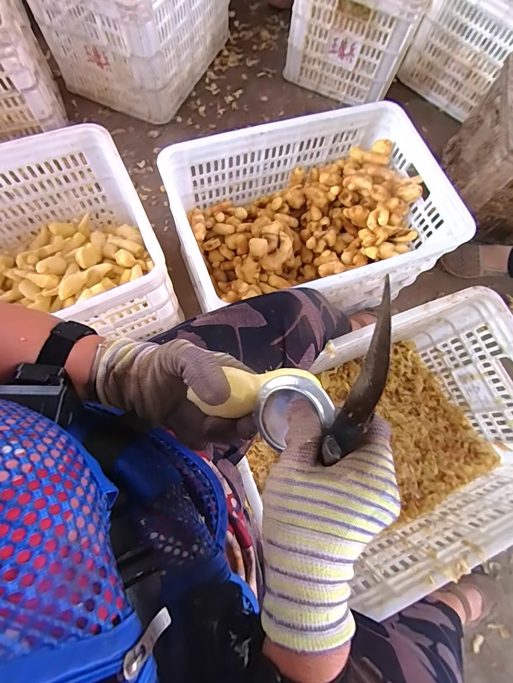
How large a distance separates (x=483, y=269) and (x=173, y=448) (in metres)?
0.940

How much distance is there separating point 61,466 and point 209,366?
0.103 m

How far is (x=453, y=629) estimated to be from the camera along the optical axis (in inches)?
20.10

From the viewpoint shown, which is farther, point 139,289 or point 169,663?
point 139,289

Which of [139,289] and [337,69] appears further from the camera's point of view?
[337,69]

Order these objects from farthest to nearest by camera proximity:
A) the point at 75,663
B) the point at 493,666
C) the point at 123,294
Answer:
the point at 493,666 > the point at 123,294 > the point at 75,663

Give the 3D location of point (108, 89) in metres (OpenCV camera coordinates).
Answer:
(-0.419, -0.713, 0.907)

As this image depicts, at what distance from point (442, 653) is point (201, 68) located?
4.811ft

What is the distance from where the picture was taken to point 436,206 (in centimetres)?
66.2

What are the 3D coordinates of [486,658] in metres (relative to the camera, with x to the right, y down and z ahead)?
(0.454, 0.628, 0.634)

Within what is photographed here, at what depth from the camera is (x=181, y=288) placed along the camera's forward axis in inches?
32.90

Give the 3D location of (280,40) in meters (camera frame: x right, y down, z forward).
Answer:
(0.084, -1.054, 1.122)

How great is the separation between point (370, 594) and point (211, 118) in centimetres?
123.3

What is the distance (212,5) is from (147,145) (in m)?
0.465

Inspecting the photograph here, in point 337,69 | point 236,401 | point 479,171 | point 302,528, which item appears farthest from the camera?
point 337,69

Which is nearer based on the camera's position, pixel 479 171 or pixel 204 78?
pixel 479 171

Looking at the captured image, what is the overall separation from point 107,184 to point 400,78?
107.4 centimetres

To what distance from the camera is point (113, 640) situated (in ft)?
0.457

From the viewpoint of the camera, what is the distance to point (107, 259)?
2.386 ft

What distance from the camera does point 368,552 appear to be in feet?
1.818

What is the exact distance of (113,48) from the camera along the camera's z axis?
0.805 meters

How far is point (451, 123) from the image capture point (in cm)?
101.8

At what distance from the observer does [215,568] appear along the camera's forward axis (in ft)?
0.790
